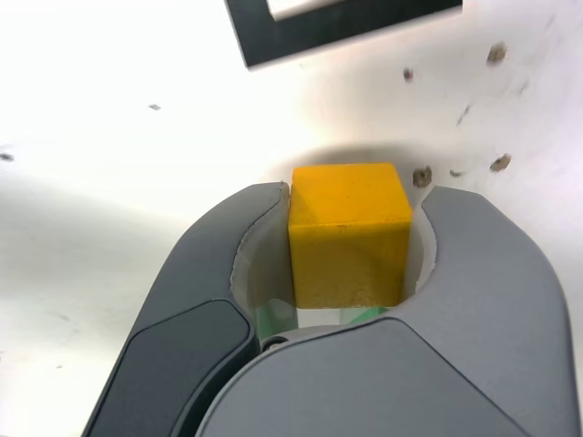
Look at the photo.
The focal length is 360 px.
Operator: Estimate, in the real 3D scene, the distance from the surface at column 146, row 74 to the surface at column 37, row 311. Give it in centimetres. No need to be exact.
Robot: Close to 23 cm.
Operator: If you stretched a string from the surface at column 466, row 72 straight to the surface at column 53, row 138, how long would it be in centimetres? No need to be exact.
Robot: It's about 22 cm.
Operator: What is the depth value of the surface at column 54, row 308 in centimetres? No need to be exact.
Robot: It's about 28 cm away.
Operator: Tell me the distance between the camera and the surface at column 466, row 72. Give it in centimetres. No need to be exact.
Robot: It's 16 cm away.
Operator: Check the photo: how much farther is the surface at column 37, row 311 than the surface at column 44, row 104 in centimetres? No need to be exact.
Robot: 10 cm.
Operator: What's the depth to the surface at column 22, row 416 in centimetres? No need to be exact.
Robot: Somewhere near 39 cm.
